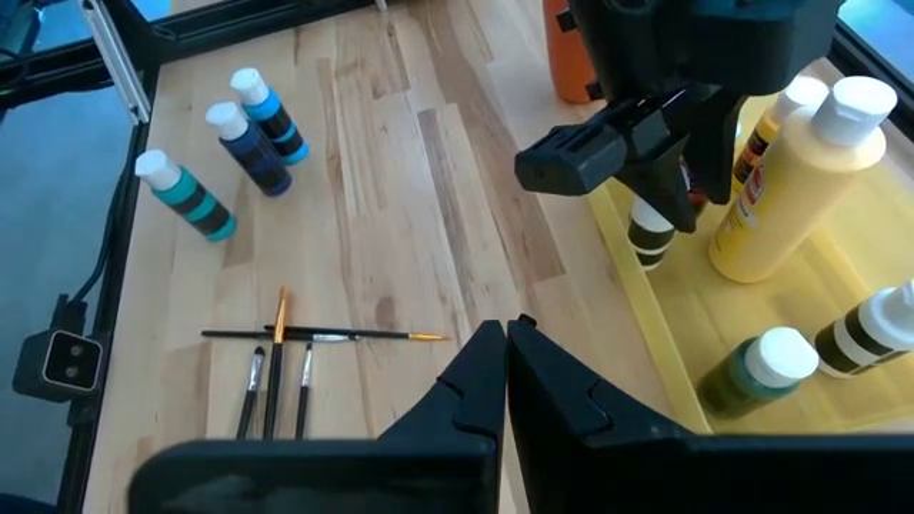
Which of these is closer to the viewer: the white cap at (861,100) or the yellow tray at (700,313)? white cap
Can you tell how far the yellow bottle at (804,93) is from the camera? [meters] 0.308
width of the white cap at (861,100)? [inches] 1.0
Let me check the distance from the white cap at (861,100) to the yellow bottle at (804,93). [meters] 0.099
